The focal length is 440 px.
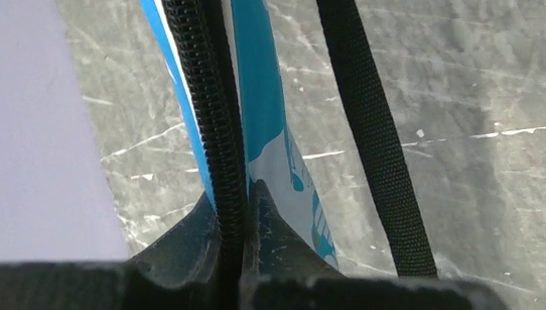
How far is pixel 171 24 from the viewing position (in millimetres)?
84

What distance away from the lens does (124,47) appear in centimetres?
54.2

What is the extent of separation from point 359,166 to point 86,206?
39.5 cm

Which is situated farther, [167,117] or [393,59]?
[167,117]

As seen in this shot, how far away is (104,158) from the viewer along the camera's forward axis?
619 millimetres

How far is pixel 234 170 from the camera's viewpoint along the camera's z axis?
0.304 feet

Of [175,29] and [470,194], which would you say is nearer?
[175,29]

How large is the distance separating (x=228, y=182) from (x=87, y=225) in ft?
1.899

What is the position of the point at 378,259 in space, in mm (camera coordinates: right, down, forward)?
(106, 104, 445)

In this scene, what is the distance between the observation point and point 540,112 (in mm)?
341

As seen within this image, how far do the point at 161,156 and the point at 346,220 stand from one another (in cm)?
25.2

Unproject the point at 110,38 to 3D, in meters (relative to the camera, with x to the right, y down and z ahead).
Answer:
(-0.211, -0.150, 0.549)

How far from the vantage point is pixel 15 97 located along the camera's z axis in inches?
21.09

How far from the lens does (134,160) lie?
0.587 metres

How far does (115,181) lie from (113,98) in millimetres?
121

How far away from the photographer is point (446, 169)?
1.271ft

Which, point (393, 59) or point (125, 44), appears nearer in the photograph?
point (393, 59)

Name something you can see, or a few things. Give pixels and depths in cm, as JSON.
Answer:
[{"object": "black zipper", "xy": [203, 73], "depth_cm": 8.6}]
